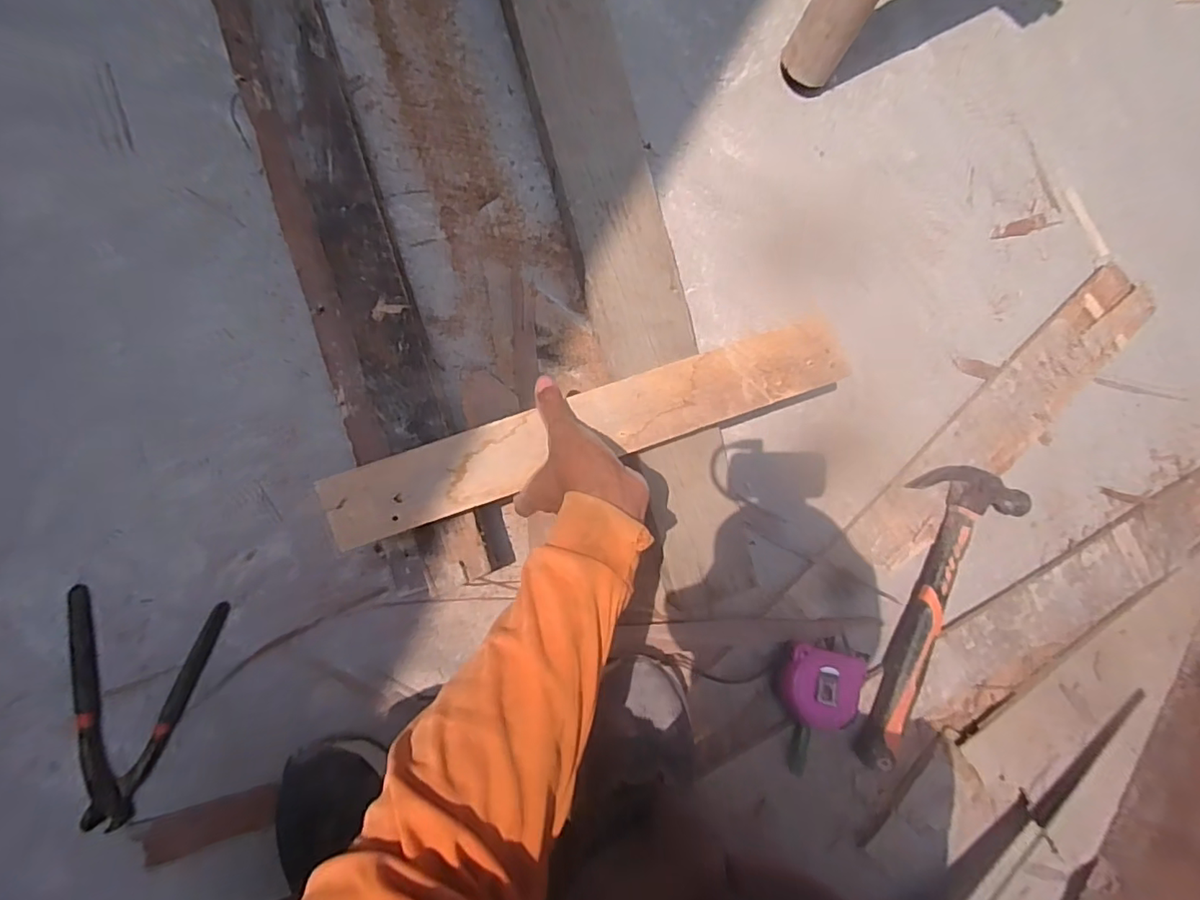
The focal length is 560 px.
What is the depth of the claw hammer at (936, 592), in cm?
58.2
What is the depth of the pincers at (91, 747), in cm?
51.7
